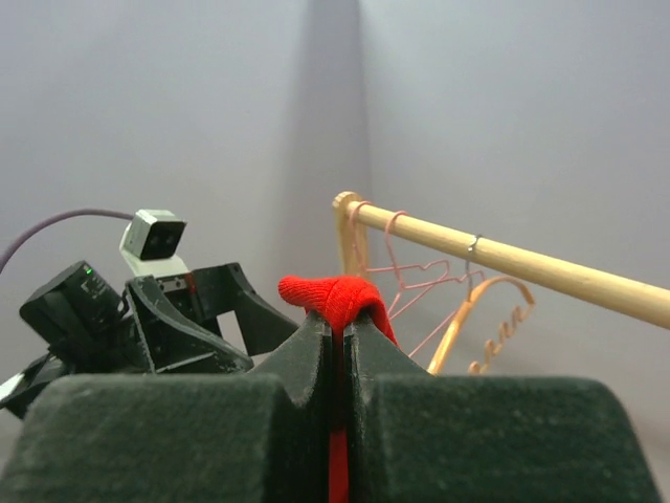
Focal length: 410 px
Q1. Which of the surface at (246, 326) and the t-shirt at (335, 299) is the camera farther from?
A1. It would be the surface at (246, 326).

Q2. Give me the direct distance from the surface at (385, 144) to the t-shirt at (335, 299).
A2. Roughly 0.874 m in a straight line.

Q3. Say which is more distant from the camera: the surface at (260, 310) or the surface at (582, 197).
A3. Farther: the surface at (582, 197)

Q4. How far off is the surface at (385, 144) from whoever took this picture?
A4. I'd estimate 0.941 m.

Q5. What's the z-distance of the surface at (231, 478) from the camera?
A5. 0.030 m from the camera.

